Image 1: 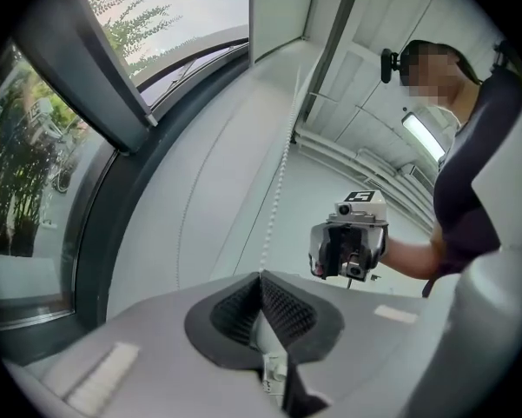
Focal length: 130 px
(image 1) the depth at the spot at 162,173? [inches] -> 9.9
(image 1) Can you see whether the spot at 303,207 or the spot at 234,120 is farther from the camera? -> spot at 303,207
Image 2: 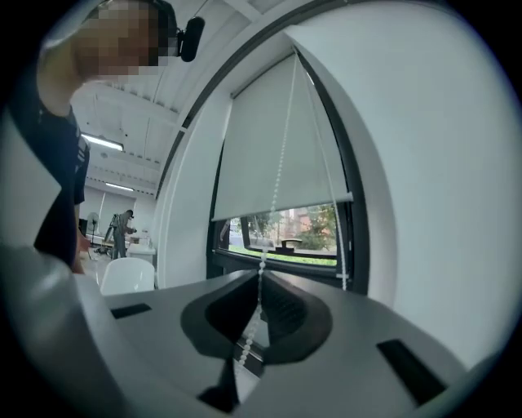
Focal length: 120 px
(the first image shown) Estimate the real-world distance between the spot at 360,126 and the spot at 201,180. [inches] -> 90.3
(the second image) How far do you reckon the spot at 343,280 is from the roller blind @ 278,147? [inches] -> 19.9
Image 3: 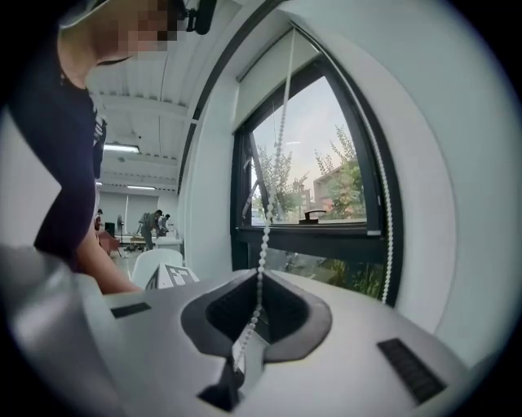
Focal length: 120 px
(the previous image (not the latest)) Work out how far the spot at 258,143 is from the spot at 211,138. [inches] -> 19.3
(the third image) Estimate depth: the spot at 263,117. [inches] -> 29.0
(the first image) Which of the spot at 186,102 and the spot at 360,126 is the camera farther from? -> spot at 360,126
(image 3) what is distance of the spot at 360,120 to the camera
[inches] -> 9.5
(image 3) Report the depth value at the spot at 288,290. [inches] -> 2.7
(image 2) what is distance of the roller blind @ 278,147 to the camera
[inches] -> 18.2
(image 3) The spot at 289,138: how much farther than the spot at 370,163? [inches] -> 15.9
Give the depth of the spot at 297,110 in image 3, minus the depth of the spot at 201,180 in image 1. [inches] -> 12.4
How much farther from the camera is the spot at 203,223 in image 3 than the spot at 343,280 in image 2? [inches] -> 15.5
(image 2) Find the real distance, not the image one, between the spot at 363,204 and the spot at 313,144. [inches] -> 9.7
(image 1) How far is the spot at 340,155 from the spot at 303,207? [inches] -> 39.6
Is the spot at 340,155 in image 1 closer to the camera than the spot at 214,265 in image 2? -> no
